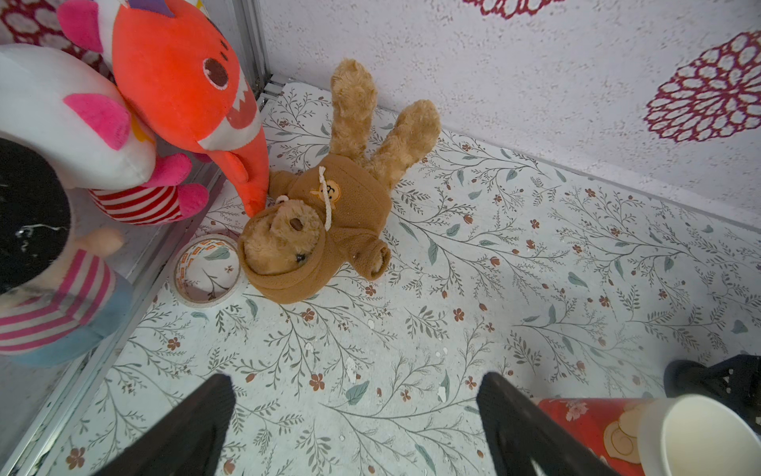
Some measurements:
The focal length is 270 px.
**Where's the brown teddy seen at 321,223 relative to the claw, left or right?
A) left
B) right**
A) left

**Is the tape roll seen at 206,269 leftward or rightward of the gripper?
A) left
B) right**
A) left

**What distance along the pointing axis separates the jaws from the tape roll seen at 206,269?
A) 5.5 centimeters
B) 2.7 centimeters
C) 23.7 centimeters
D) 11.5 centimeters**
C) 23.7 centimeters

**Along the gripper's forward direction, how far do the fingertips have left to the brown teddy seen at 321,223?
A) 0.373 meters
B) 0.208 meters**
B) 0.208 meters

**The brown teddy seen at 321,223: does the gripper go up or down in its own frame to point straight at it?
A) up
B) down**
B) down

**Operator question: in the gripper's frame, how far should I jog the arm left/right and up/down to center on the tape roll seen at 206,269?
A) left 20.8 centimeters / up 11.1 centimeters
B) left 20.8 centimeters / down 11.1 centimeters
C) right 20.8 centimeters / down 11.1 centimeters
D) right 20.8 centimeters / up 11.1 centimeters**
B) left 20.8 centimeters / down 11.1 centimeters

